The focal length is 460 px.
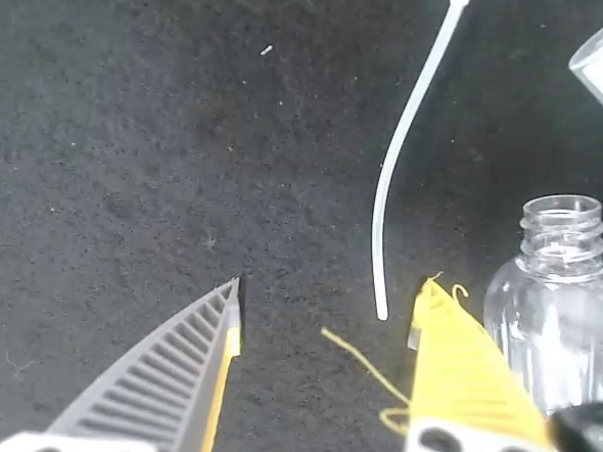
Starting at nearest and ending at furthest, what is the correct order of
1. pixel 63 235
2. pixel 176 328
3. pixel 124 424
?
1. pixel 124 424
2. pixel 176 328
3. pixel 63 235

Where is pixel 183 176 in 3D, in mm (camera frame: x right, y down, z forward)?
(-40, -17, 156)

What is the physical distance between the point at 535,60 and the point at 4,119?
0.17m

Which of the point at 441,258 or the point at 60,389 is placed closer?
the point at 441,258

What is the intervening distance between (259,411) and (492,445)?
123 millimetres

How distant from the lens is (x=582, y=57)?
125 millimetres

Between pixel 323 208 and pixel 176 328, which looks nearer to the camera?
pixel 176 328

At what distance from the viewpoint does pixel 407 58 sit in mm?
134

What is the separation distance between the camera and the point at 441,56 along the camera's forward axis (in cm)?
13.2

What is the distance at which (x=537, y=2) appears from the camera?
12.5cm

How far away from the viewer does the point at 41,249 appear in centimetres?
17.5

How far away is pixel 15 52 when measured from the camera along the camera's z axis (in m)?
0.15

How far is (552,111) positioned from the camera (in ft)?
0.44

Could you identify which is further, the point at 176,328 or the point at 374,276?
the point at 374,276

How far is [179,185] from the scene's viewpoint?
0.16m

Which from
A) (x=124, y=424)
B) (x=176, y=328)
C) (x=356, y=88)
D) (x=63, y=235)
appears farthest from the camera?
(x=63, y=235)

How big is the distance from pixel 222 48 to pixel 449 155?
0.08 metres

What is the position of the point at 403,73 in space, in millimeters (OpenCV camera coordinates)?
(29, -44, 135)

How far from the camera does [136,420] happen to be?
0.263 ft

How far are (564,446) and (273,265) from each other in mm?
102

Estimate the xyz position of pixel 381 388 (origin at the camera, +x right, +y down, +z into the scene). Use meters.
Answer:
(0.030, 0.060, 0.172)

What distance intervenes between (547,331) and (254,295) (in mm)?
95

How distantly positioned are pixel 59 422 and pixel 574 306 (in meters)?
0.14
